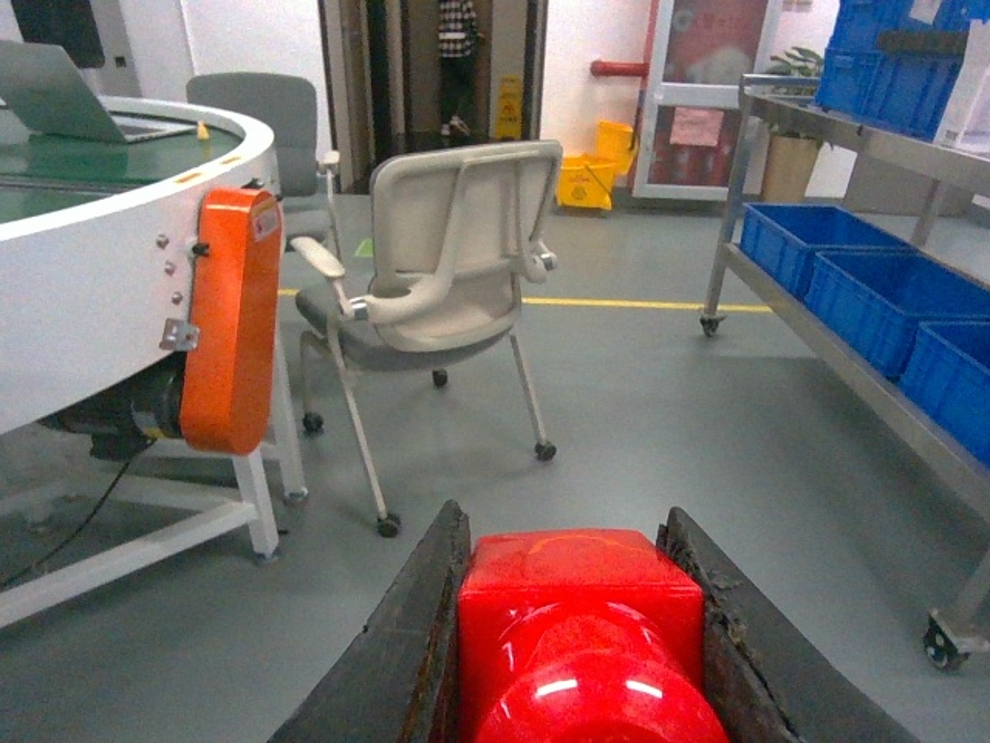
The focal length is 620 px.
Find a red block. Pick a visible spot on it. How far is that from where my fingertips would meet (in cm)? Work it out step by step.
Where the fingertips would meet: pixel (556, 528), depth ≈ 10.1 cm
Red block: pixel (579, 621), depth ≈ 7.4 cm
Forward = object depth - fingertip depth = 7.4 - 10.1 = -2.7 cm
Right of the fingertips ≈ 0.0 cm
Down from the fingertips ≈ 0.5 cm
Distance = √(forward² + right² + down²) = √((-2.7)² + 0.0² + 0.5²) = 2.7 cm
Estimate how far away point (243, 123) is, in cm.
155.4
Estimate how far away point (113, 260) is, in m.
0.852
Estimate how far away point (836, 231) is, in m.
2.130
